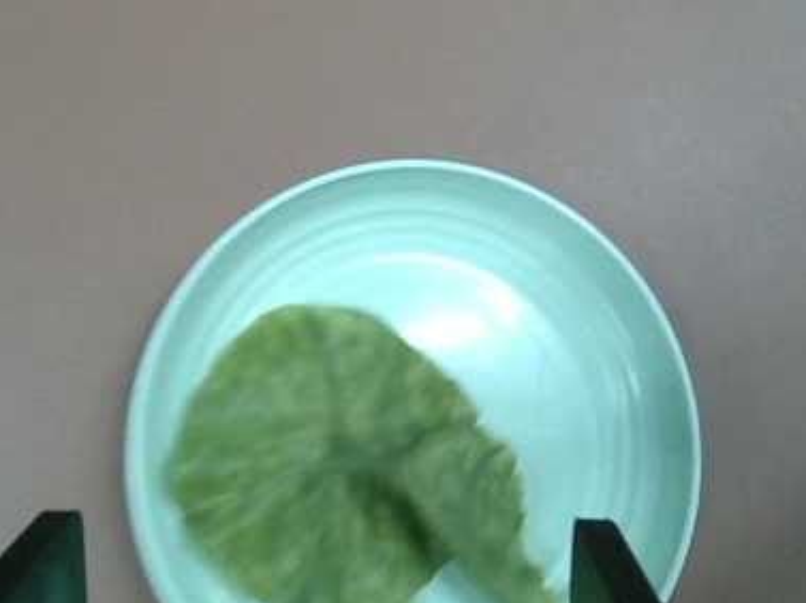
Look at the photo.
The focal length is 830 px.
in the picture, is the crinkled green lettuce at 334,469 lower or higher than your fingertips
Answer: higher
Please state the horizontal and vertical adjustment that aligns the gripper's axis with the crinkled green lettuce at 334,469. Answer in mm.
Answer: left: 6, down: 26
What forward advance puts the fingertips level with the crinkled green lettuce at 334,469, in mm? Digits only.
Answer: 121
